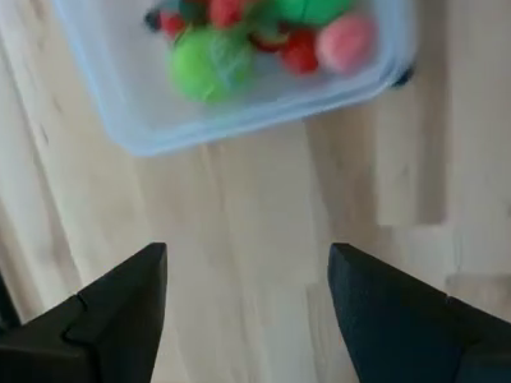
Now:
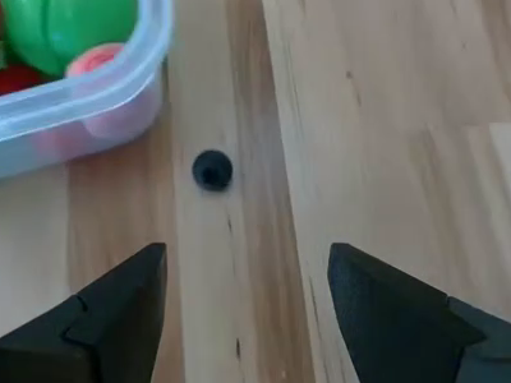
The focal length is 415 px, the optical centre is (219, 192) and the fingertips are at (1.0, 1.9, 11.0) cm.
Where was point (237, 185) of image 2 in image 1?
[415, 81]
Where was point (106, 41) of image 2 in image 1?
[346, 11]
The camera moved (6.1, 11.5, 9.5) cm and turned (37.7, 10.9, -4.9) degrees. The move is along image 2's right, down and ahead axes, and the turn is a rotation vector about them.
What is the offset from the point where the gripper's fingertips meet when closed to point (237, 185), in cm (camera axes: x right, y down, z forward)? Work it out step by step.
Match in image 1: (415, 81)
Lens distortion: small
Without the rotation = (415, 81) rotated by (-37.7, -10.9, 4.9) degrees = (328, 379)
Shift in y = 379 − 185 = 194 px
Pixels from centre = 379 − 192 = 187 px
Depth = (focal length × move down − pixels from centre × move ahead) ÷ shift = (415 × 11.5 − 187 × 9.5) ÷ 194 = (4772.5 − 1776.5) ÷ 194 = 2996 ÷ 194 = 15.4 cm
Right of the camera = (x − centre x) × depth ÷ focal length = (237 − 219) × 15.4 ÷ 415 = 0.7 cm
Down from the camera = (y − centre y) × depth ÷ focal length = (185 − 192) × 15.4 ÷ 415 = -0.3 cm
Offset = (right, down, depth) − fingertips = (0.7, -0.3, 15.4) − (1.0, 1.9, 11.0) = (-0.3, -2.2, 4.4) cm
If I closed now, would that point be between the fingertips? no
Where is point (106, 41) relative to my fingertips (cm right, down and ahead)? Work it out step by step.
Match in image 1: (346, 11)
Lens distortion: small
Without the rotation = (346, 11) rotated by (-37.7, -10.9, 4.9) degrees = (259, 306)
Shift in y = 306 − 41 = 265 px
Pixels from centre = 306 − 192 = 114 px
Depth = (focal length × move down − pixels from centre × move ahead) ÷ shift = (415 × 11.5 − 114 × 9.5) ÷ 265 = (4772.5 − 1083) ÷ 265 = 3689.5 ÷ 265 = 13.9 cm
Right of the camera = (x − centre x) × depth ÷ focal length = (106 − 219) × 13.9 ÷ 415 = -3.8 cm
Down from the camera = (y − centre y) × depth ÷ focal length = (41 − 192) × 13.9 ÷ 415 = -5.1 cm
Offset = (right, down, depth) − fingertips = (-3.8, -5.1, 13.9) − (1.0, 1.9, 11.0) = (-4.8, -7.0, 2.9) cm
If I closed now, would that point be between the fingertips? no
